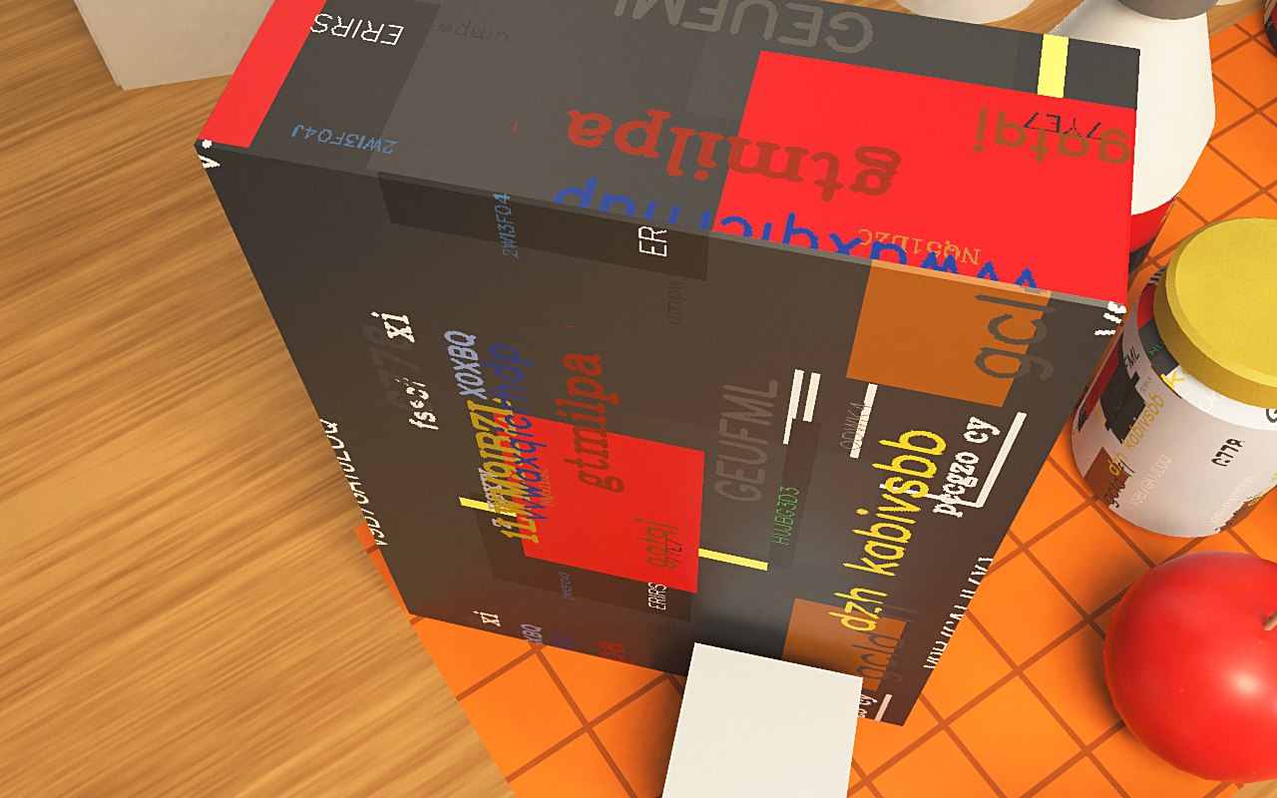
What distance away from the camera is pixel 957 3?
55.4cm

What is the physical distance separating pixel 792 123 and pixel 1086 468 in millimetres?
252

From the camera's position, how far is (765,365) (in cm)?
24.5

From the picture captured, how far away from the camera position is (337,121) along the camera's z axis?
230 mm

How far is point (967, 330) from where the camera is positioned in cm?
22.1

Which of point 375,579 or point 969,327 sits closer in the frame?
point 969,327

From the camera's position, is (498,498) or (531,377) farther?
(498,498)

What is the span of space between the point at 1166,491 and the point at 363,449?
0.253 metres

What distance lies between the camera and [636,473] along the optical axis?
297mm

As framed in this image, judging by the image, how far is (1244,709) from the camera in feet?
1.135

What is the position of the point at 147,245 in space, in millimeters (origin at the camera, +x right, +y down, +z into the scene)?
(-196, -61, 507)

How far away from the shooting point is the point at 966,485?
265 millimetres

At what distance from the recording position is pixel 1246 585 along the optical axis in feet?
1.178

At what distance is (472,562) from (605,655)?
0.218 ft

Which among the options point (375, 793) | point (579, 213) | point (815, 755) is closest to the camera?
point (579, 213)

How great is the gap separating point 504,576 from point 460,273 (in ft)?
0.491

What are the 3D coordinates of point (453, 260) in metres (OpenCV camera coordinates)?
(-0.035, -0.026, 0.241)

